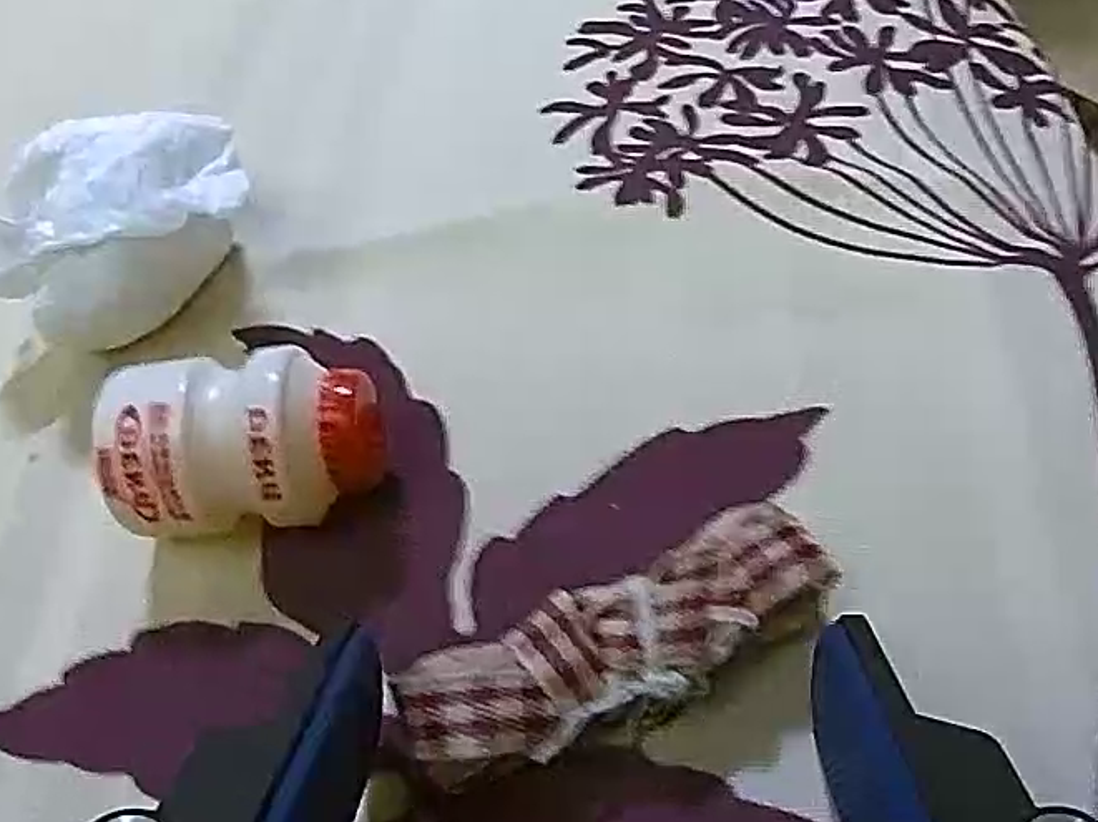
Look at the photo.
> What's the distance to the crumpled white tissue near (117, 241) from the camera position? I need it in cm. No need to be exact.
15 centimetres
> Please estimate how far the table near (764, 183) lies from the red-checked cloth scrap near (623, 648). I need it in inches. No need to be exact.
4 inches
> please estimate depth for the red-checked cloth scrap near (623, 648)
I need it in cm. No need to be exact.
12 centimetres
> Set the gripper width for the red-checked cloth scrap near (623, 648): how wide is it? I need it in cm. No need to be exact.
2 centimetres
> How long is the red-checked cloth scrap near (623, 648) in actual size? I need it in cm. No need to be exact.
6 centimetres
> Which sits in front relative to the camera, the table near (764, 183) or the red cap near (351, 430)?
The red cap
